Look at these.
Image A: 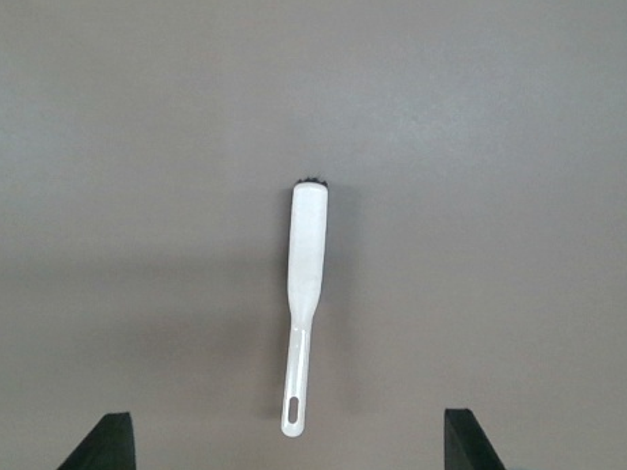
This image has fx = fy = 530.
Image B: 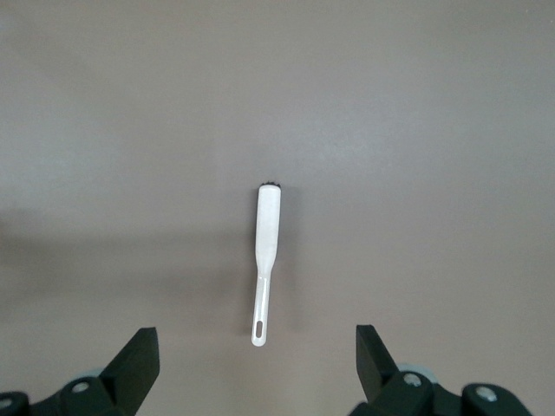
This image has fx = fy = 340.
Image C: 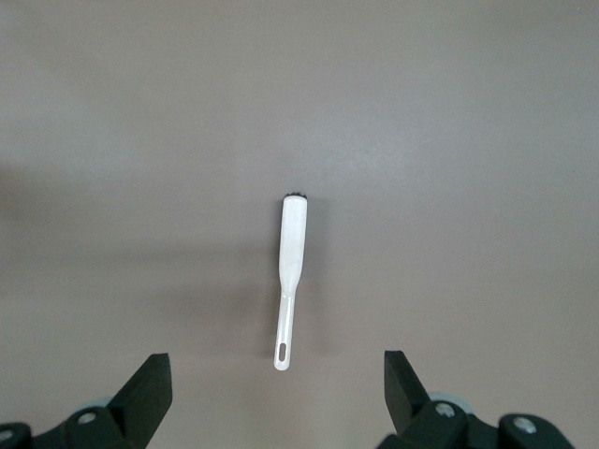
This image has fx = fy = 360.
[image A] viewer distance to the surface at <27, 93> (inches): 24.4
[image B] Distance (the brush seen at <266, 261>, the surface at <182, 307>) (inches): 7.9
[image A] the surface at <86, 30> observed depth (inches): 24.0
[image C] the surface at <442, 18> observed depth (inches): 23.5
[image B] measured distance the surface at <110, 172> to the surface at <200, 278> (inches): 10.4
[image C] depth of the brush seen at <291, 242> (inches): 22.9
